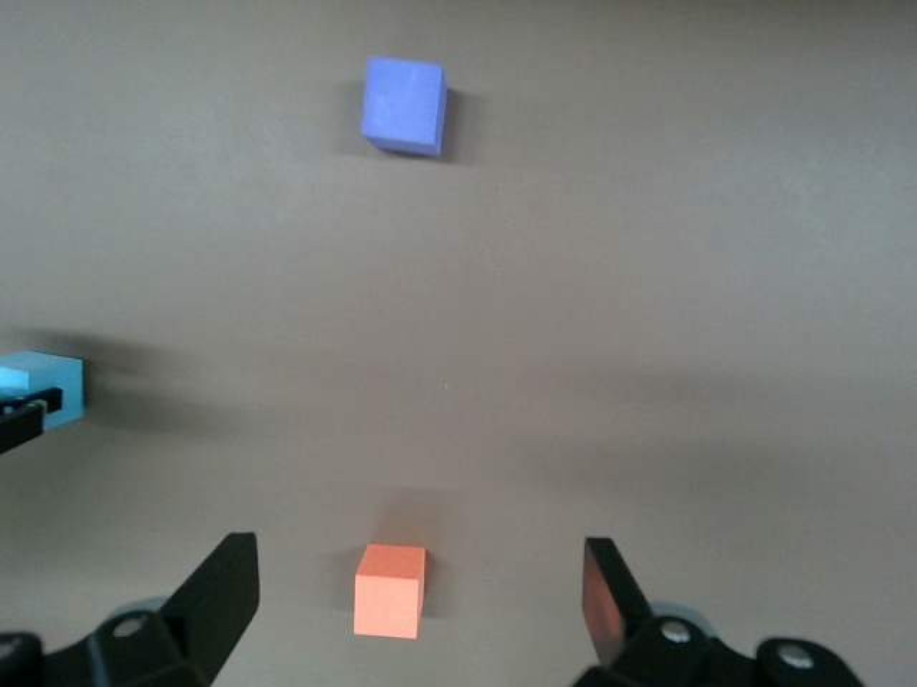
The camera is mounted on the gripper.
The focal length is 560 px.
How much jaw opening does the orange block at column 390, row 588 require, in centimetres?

6.7 centimetres

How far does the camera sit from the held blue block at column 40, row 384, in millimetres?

494 millimetres

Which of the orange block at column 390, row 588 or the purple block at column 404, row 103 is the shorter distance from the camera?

the purple block

